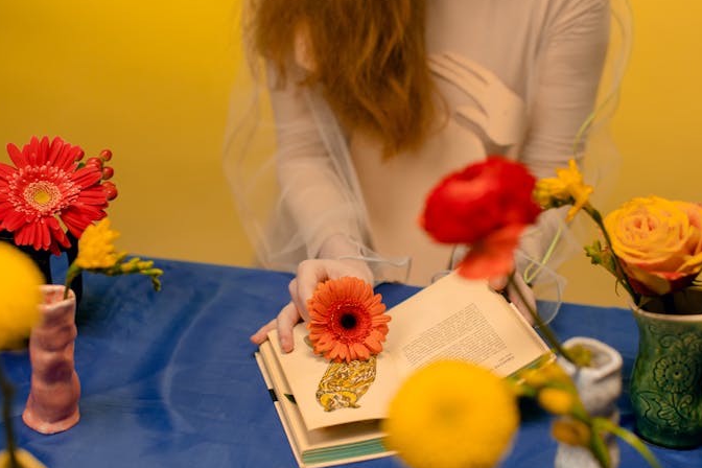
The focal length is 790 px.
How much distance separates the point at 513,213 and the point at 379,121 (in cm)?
88

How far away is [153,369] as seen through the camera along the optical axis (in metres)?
0.91

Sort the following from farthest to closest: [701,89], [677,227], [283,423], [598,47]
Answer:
[701,89], [598,47], [283,423], [677,227]

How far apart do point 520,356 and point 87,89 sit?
1905 mm

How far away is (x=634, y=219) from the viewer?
26.6 inches

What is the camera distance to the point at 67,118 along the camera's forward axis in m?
2.37

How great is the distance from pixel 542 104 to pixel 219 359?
688 mm

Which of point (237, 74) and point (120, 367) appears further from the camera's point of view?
point (237, 74)

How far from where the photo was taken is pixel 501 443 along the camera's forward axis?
366mm

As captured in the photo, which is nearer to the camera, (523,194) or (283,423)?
(523,194)

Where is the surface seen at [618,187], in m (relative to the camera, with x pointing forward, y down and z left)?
(2.04, -0.12, -0.69)

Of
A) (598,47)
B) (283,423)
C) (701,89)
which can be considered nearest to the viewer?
(283,423)

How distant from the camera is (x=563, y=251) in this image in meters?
1.31

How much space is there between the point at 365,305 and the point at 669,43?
1.41 m

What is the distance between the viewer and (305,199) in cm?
125

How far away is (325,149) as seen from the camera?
1.35 m

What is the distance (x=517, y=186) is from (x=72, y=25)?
224cm

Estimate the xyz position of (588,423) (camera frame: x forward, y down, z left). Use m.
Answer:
(0.42, 0.10, -0.13)

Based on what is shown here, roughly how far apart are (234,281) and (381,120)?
0.35m

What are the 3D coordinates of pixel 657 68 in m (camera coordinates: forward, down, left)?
(1.96, -0.41, -0.76)

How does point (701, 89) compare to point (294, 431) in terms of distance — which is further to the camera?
point (701, 89)

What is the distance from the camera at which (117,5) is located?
2.34 metres

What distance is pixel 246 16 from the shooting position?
136cm
